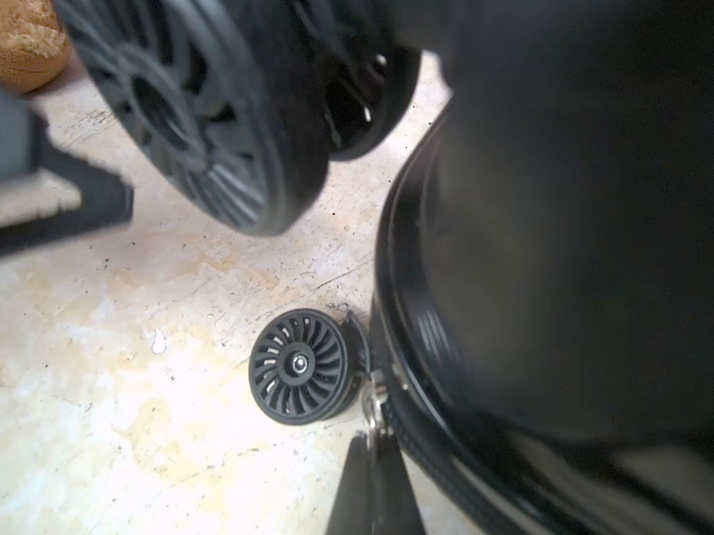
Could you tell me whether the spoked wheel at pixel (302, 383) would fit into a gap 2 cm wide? no
